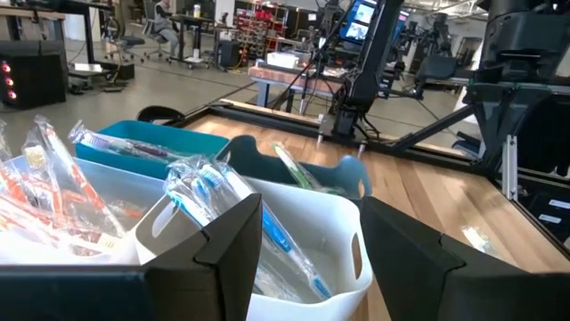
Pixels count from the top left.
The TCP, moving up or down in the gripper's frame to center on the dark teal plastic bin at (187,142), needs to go 7.5 cm down.
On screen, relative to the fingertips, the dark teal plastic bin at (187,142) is higher.
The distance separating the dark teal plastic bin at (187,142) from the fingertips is 40.9 cm.
